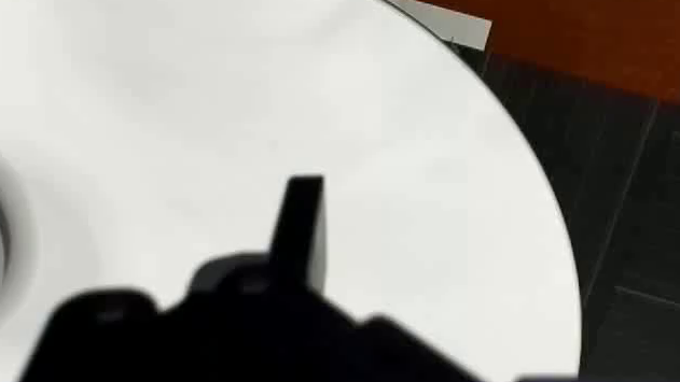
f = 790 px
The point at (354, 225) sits 23.8 in from the camera.
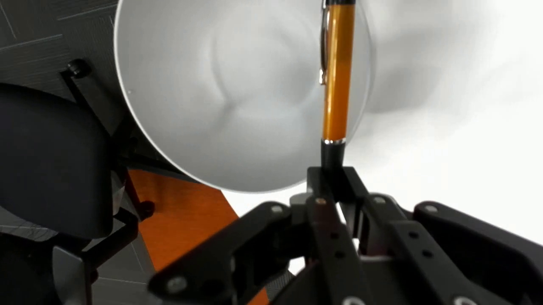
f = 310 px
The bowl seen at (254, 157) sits 10.1 in from the camera.
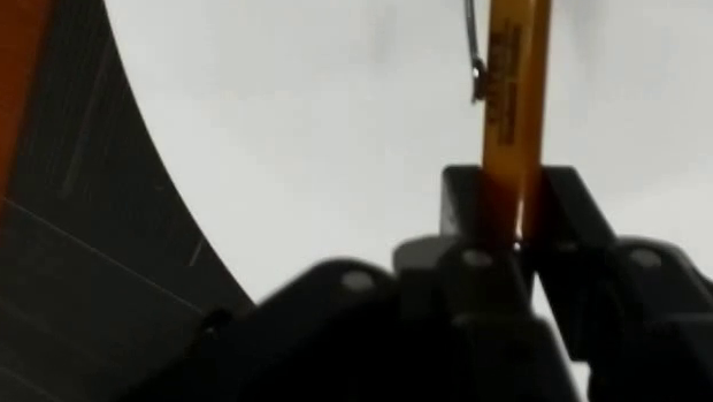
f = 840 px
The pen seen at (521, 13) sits 5.9 in from the camera.
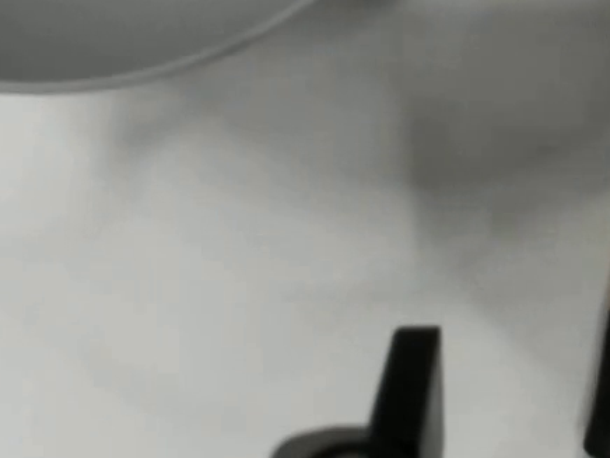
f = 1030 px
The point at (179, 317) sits 10.4 in from the camera.
